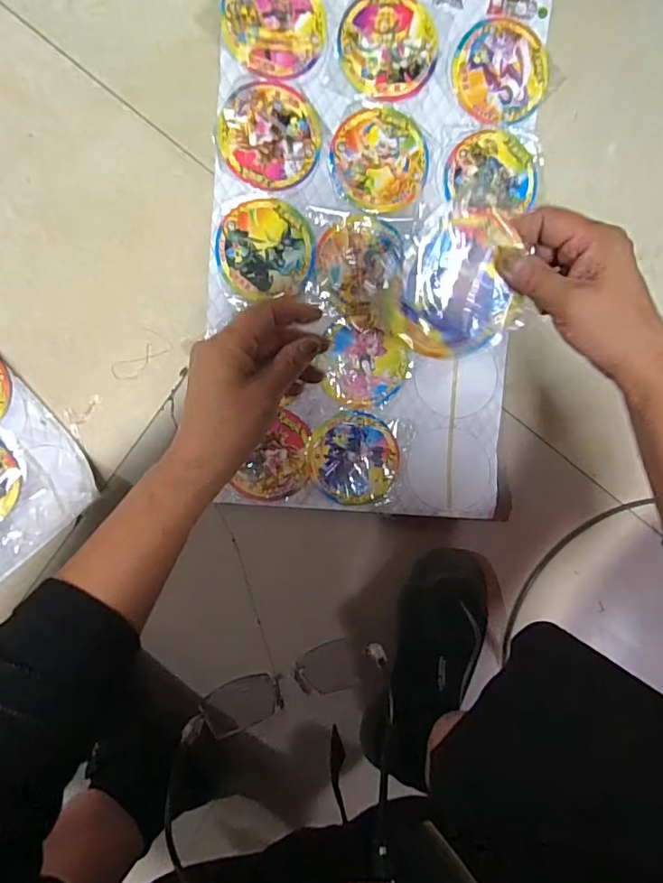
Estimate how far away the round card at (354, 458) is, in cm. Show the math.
Edges: (354, 410), (354, 507)
Real size ≈ 10.1 cm
Apparent size = 507 − 410 = 97 px
Focal length ≈ 510 px
Depth = focal length × real size / apparent size = 510 × 10.1 / 97 = 53.1 cm
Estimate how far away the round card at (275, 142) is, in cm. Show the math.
Edges: (268, 81), (268, 191)
Real size ≈ 10.6 cm
Apparent size = 191 − 81 = 110 px
Depth = focal length × real size / apparent size = 510 × 10.6 / 110 = 49.1 cm
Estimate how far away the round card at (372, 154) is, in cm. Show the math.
Edges: (378, 107), (378, 214)
Real size ≈ 10.6 cm
Apparent size = 214 − 107 = 107 px
Depth = focal length × real size / apparent size = 510 × 10.6 / 107 = 50.5 cm
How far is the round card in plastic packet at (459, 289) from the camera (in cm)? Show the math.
Edges: (448, 203), (447, 357)
Real size ≈ 10.3 cm
Apparent size = √((448 − 447)² + (357 − 203)²) = 154 px
Depth = focal length × real size / apparent size = 510 × 10.3 / 154 = 34.1 cm
